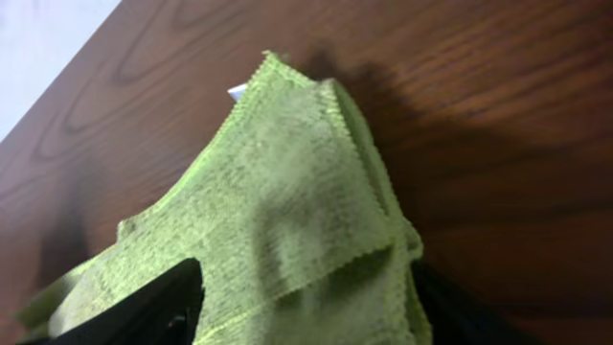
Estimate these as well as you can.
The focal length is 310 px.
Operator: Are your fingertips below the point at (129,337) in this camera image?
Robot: no
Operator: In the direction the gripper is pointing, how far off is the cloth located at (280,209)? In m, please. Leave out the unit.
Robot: 0.027
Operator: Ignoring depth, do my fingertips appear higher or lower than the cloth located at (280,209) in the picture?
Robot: lower
